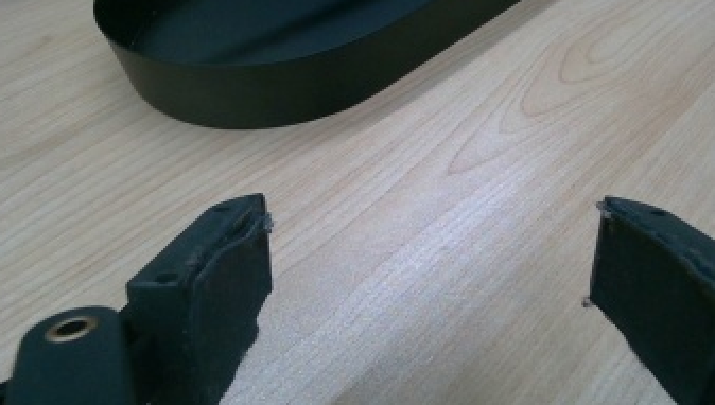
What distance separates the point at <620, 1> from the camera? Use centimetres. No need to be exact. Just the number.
23
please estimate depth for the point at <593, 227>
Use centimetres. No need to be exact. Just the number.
15
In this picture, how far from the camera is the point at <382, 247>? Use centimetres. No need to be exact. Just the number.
15
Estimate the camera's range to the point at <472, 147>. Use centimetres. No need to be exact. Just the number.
18
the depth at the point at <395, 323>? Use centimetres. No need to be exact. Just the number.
13
